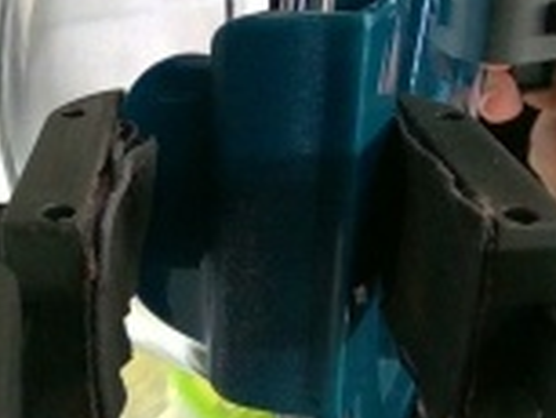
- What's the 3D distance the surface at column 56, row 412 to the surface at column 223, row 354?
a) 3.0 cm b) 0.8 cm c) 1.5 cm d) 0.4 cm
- a
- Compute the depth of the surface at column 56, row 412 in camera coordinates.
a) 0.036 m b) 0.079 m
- b
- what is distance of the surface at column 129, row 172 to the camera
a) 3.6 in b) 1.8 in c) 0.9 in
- a
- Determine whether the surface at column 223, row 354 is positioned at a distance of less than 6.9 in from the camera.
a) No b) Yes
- b
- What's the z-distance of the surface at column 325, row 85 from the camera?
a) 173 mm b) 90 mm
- b
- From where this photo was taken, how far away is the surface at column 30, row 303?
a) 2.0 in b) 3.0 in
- b
